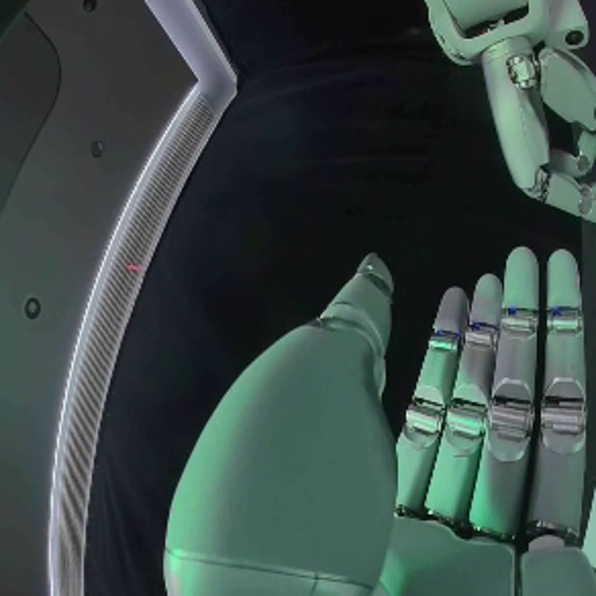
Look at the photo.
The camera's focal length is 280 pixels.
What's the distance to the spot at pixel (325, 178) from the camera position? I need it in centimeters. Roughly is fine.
82cm.

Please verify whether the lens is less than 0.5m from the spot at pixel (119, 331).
No.

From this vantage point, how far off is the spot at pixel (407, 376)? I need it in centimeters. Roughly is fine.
53cm.

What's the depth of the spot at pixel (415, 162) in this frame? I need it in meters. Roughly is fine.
0.69m.

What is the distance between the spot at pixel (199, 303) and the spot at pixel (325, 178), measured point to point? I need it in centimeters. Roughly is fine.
52cm.

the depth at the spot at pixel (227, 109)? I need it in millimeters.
1332mm.

